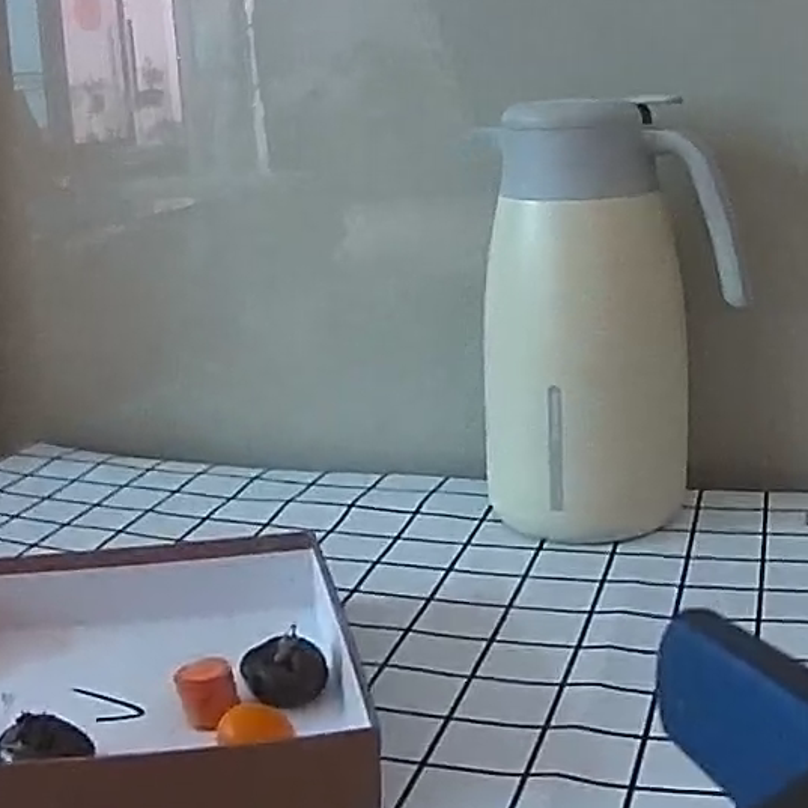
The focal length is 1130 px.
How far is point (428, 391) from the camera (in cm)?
82.3
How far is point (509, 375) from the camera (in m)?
0.680
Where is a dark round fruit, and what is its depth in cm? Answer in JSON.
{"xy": [280, 670], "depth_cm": 52.0}
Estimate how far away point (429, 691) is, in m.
0.528
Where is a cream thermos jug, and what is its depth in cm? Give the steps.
Location: (581, 270)
Endpoints: (614, 101), (614, 540)
Size in pixels = 540 - 101 = 439 px
Actual size ≈ 26.5 cm
Distance = focal length · actual size / size in pixels = 1130 · 26.5 / 439 = 68.2 cm
